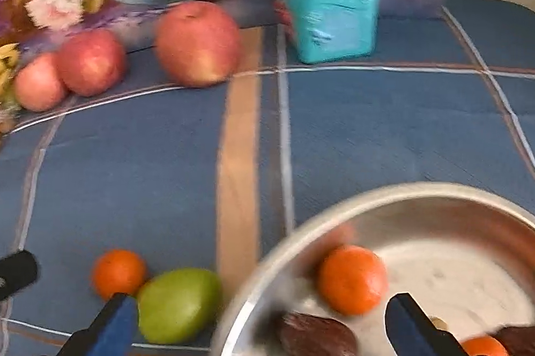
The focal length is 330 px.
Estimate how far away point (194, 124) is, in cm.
25.3
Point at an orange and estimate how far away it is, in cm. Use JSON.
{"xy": [351, 277], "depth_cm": 15.5}
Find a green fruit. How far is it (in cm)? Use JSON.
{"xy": [179, 303], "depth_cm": 16.4}
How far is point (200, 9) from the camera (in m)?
0.24
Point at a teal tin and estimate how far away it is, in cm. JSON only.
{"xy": [328, 13], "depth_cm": 22.5}
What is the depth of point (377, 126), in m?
0.22
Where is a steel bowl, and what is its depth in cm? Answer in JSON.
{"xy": [482, 267], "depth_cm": 16.6}
